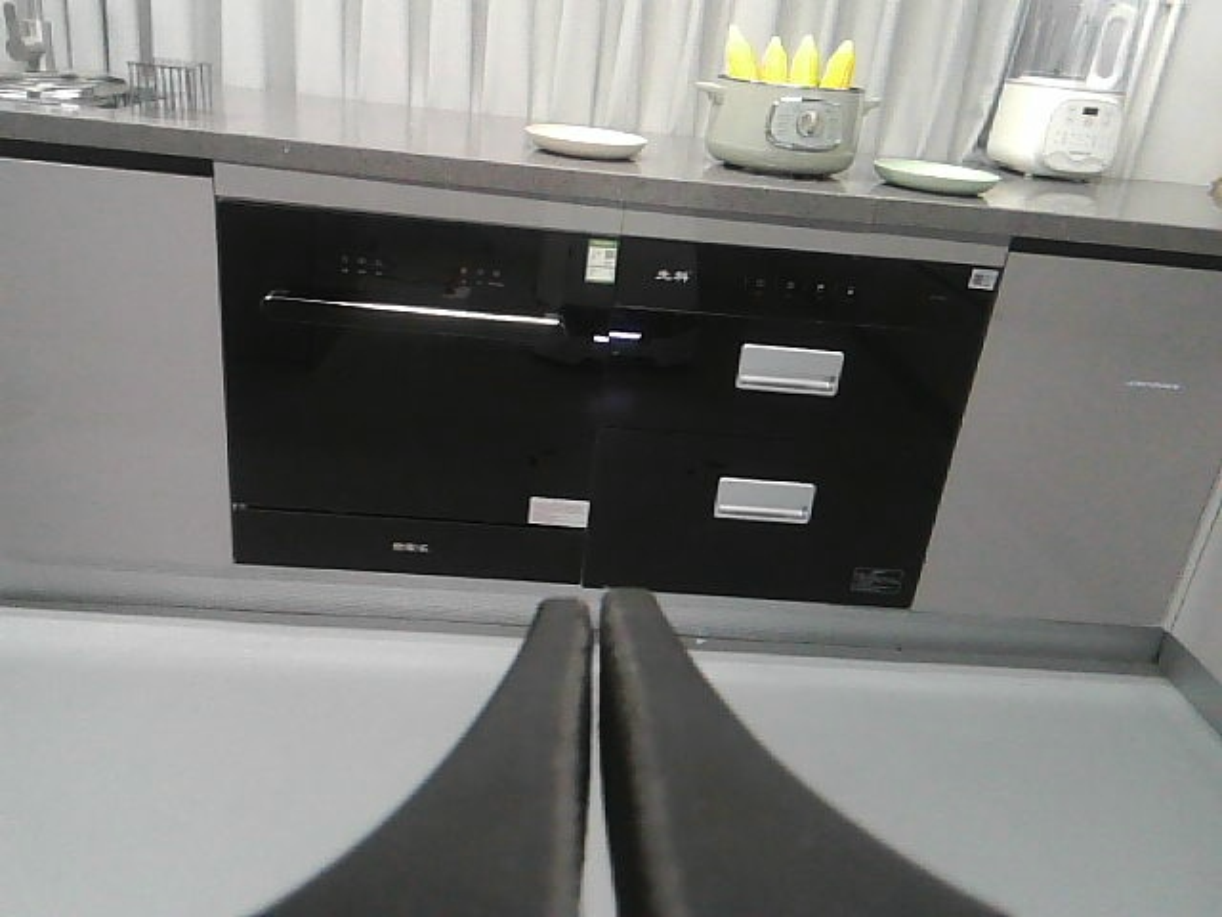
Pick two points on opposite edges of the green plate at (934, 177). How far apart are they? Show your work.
Physical size ≈ 17.8 cm
Endpoints: (874, 169), (993, 186)
Apparent size = √((993 − 874)² + (186 − 169)²) = 120 px
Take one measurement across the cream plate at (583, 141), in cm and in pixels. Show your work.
Physical size ≈ 17.7 cm
Endpoints: (528, 135), (642, 149)
Apparent size = √((642 − 528)² + (149 − 135)²) = 115 px
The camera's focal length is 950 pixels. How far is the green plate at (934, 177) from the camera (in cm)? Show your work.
Distance from the camera = focal length × physical size / apparent size = 950 × 17.8 / 120 = 140.9 cm
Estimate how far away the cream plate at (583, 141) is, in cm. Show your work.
Distance from the camera = focal length × physical size / apparent size = 950 × 17.7 / 115 = 146.2 cm
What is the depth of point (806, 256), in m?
1.425
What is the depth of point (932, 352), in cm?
149.3
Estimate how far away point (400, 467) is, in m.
1.534
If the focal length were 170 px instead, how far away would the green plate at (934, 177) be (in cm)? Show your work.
Distance from the camera = focal length × physical size / apparent size = 170 × 17.8 / 120 = 25.2 cm
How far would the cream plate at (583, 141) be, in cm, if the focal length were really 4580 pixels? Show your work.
Distance from the camera = focal length × physical size / apparent size = 4580 × 17.7 / 115 = 704.9 cm
